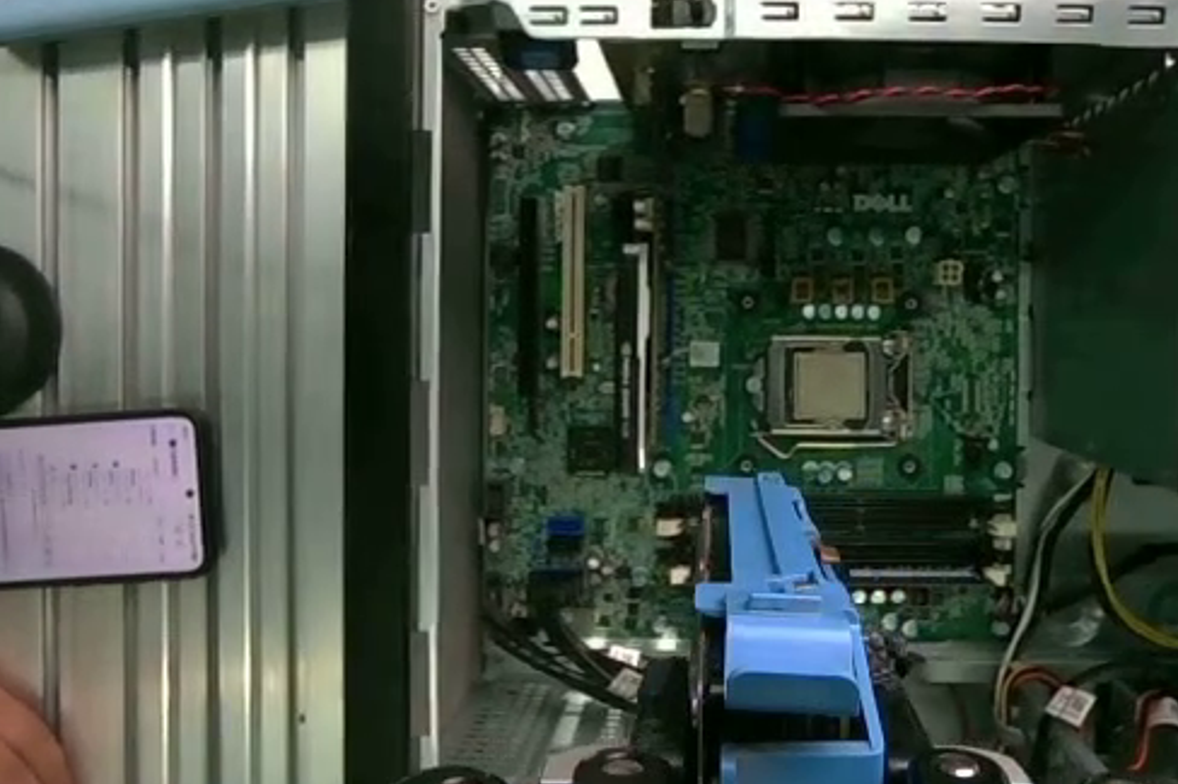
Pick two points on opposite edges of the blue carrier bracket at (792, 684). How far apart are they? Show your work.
True size: about 2.0 cm
Edge pixels: (725, 690), (869, 678)
Size in the image = sqrt((869 - 725)^2 + (690 - 678)^2) = 144 px
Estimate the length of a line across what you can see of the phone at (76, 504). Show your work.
True size: about 7.7 cm
Edge pixels: (72, 417), (80, 581)
Size in the image = sqrt((80 - 72)^2 + (581 - 417)^2) = 164 px
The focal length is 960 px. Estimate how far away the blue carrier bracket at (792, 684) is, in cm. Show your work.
Depth = focal length * true size / size in the image = 960 * 2.0 / 144 = 13.3 cm
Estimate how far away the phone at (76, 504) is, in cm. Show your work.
Depth = focal length * true size / size in the image = 960 * 7.7 / 164 = 45.1 cm
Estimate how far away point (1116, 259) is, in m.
0.351
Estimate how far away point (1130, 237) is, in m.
0.339
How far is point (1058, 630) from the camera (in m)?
0.446
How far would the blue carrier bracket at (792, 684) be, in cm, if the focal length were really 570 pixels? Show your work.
Depth = focal length * true size / size in the image = 570 * 2.0 / 144 = 7.9 cm
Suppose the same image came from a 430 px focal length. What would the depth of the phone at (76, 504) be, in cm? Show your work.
Depth = focal length * true size / size in the image = 430 * 7.7 / 164 = 20.2 cm
